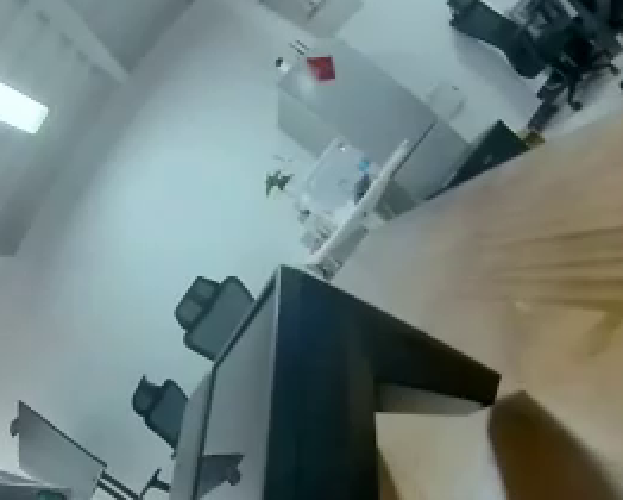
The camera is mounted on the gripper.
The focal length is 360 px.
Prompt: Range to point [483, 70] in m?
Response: 2.43 metres

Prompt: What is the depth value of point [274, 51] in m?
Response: 2.48 metres

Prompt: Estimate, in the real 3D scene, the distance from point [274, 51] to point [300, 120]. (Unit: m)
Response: 0.76 metres

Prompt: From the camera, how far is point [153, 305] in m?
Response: 2.35 metres

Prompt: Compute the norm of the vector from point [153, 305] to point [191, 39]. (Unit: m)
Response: 1.95 metres

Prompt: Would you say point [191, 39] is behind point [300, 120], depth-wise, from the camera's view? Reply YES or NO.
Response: YES

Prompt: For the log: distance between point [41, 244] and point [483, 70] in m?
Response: 3.44 metres

